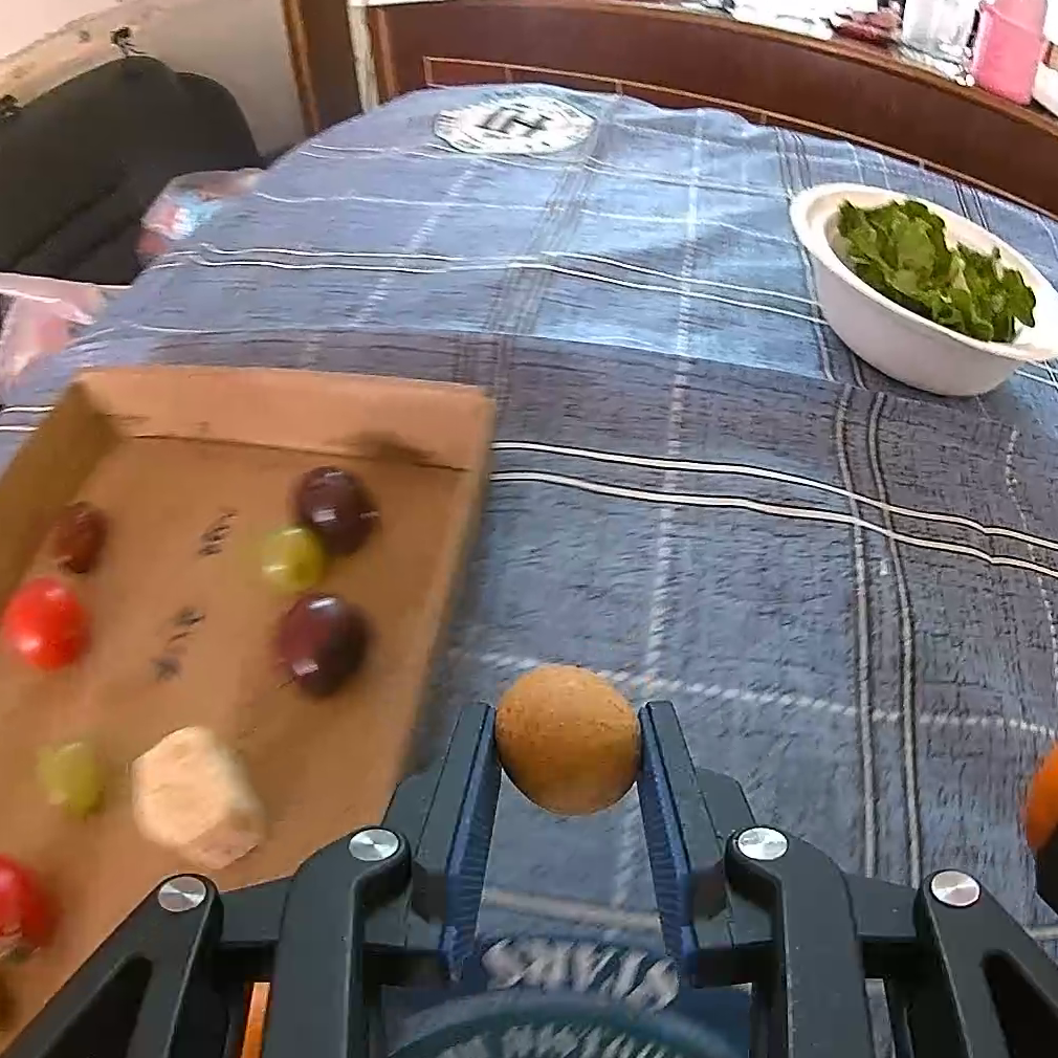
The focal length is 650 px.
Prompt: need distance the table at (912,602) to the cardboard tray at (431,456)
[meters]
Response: Roughly 0.179 m in a straight line.

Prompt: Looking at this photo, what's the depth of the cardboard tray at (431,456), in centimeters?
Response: That's 22.9 cm.

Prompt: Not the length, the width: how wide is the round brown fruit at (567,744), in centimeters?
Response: It's about 2.5 cm across.

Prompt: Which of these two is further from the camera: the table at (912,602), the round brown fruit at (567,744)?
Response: Farther: the table

